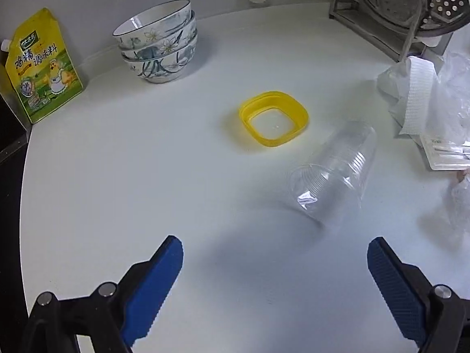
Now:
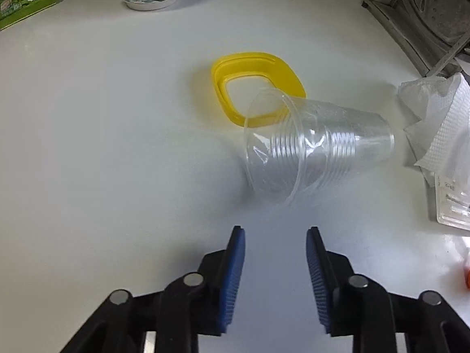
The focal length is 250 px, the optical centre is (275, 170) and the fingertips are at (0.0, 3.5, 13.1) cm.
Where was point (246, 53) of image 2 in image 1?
[257, 96]
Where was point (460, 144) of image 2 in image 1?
[432, 106]
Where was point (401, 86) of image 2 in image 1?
[378, 78]
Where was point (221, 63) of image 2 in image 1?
[243, 108]
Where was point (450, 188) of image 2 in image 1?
[437, 142]
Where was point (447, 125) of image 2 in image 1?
[413, 97]
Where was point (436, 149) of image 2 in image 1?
[411, 117]
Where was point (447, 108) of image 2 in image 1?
[408, 85]
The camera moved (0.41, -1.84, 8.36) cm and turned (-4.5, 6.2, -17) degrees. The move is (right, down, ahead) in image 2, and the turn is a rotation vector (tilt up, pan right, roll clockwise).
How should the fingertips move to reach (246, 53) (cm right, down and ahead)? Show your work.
Match in image 1: (257, 96)
Lens distortion: too large to triangulate
Depth by eye ≈ 19.8 cm
Right of the camera ≈ -2.5 cm
Down from the camera ≈ -10.1 cm
From the fingertips = (right, down, depth) - fingertips = (-2.5, -10.1, 19.8) - (0.0, 3.5, 13.1) = (-2.5, -13.6, 6.7) cm
Is that point where the fingertips would close? no
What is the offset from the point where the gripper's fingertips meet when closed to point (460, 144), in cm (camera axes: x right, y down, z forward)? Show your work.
Match in image 1: (432, 106)
Lens distortion: too large to triangulate
Depth by eye ≈ 19.5 cm
Right of the camera ≈ 18.2 cm
Down from the camera ≈ -2.6 cm
From the fingertips = (right, down, depth) - fingertips = (18.2, -2.6, 19.5) - (0.0, 3.5, 13.1) = (18.2, -6.1, 6.4) cm
Is that point where the fingertips would close? no
